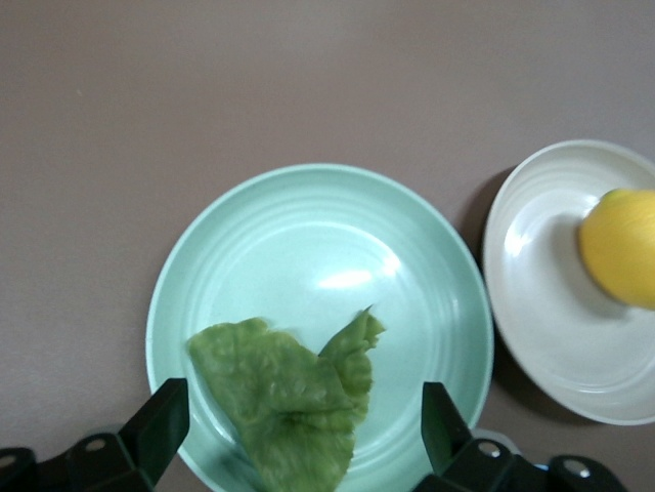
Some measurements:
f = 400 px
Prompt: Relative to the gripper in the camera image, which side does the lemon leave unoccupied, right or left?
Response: Left

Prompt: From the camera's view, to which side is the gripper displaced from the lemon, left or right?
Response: Left

